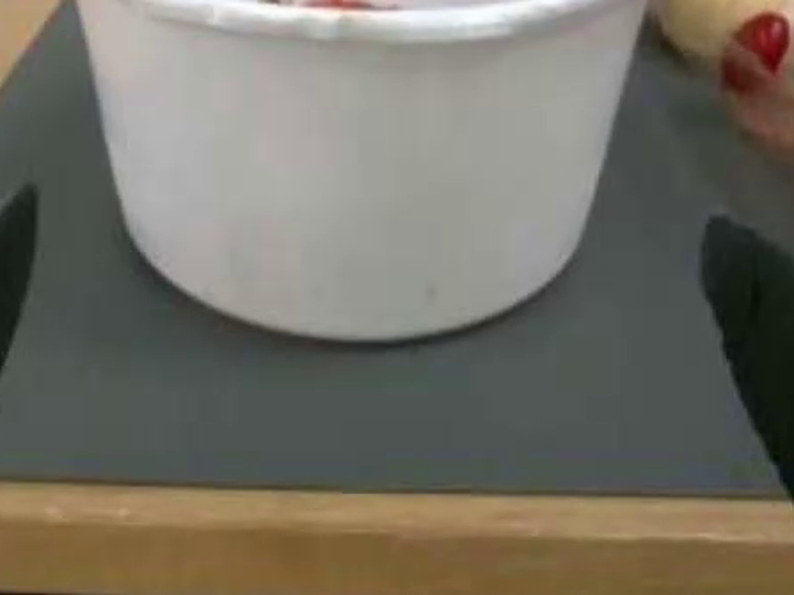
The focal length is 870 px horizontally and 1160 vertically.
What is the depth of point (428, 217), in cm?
26.0
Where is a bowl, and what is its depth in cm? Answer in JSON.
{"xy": [368, 98], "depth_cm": 23.7}
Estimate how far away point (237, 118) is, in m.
0.248
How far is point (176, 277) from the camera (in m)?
0.300
